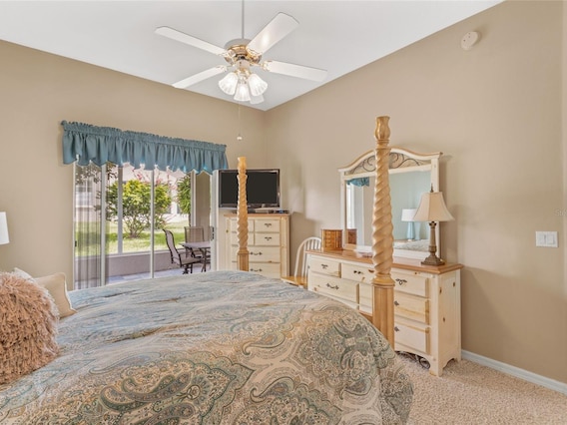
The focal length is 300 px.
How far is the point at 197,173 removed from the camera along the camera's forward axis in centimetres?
419

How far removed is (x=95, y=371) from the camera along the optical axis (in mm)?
924

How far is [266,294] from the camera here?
1729 mm

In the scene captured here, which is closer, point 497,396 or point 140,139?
point 497,396

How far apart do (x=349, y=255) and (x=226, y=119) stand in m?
2.71

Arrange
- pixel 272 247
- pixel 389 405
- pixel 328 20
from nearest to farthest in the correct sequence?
pixel 389 405 < pixel 328 20 < pixel 272 247

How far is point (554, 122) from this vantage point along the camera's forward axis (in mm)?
2226

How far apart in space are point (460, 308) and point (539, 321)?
1.71ft

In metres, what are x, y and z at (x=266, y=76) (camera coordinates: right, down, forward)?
(-0.21, -1.62, 3.62)

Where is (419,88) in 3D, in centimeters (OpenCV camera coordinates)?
(131, -120, 299)

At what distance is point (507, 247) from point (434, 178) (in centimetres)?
78

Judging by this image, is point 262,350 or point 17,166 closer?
point 262,350

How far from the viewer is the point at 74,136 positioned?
3.14 m

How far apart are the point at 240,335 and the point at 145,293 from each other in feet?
2.96

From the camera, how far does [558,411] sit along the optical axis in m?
2.00

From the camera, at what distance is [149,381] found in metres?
0.94

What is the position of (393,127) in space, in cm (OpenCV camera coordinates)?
(113, -88, 318)

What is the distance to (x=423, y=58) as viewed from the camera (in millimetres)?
2951

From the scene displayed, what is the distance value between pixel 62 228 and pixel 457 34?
4259 millimetres

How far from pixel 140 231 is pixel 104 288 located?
6.18ft

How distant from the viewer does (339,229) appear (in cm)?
359

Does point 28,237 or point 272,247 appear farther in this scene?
point 272,247

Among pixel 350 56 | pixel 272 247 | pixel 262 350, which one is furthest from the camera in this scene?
pixel 272 247
